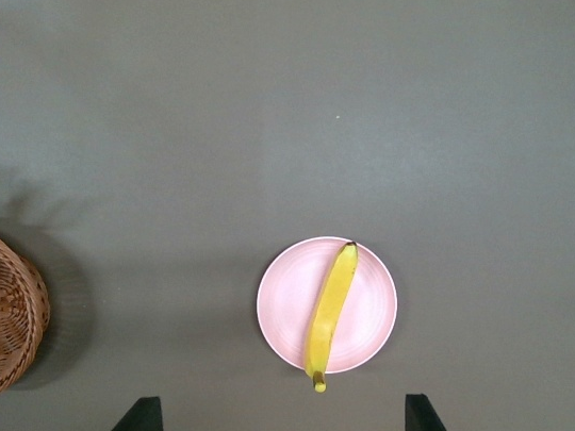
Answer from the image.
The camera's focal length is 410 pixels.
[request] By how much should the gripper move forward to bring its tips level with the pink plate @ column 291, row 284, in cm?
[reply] About 42.7 centimetres.
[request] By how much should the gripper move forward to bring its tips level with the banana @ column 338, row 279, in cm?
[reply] About 39.8 centimetres.
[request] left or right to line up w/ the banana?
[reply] Right.
